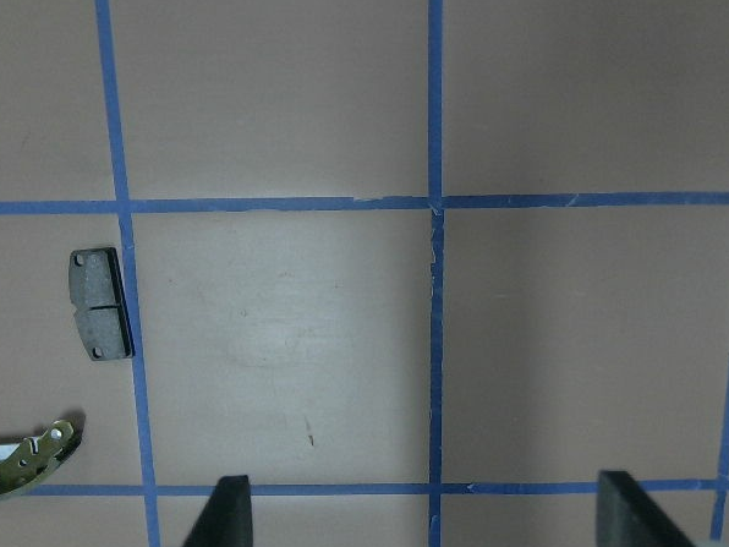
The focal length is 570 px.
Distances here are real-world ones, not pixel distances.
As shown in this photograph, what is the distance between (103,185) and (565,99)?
13.90 inches

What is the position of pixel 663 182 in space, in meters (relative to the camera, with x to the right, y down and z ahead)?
(0.227, -0.069, 0.423)

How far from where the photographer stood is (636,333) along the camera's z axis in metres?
0.446

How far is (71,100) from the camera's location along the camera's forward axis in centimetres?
42.5

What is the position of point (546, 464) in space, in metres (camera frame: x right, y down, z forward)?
(0.152, 0.160, 0.469)

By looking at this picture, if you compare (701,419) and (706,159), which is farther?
(701,419)

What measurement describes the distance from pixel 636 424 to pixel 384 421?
20.8cm

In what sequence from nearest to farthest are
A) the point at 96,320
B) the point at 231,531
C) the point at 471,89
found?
1. the point at 231,531
2. the point at 471,89
3. the point at 96,320

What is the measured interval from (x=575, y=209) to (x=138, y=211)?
1.098 ft

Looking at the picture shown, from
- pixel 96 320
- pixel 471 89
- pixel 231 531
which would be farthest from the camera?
pixel 96 320

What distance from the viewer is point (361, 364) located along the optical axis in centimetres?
45.7

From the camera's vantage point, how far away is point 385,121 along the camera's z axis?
0.421 metres

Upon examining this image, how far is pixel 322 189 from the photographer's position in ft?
1.417

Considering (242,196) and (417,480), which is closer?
(242,196)

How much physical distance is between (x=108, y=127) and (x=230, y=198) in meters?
0.104

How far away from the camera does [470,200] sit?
43.0cm

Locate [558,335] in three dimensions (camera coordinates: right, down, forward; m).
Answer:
(0.155, 0.050, 0.448)

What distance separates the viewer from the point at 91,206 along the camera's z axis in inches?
17.30

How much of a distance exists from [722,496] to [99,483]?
1.735 ft

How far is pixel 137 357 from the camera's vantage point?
461 mm

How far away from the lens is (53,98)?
16.75 inches

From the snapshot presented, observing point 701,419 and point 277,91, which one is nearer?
point 277,91

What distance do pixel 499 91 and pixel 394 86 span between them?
77mm
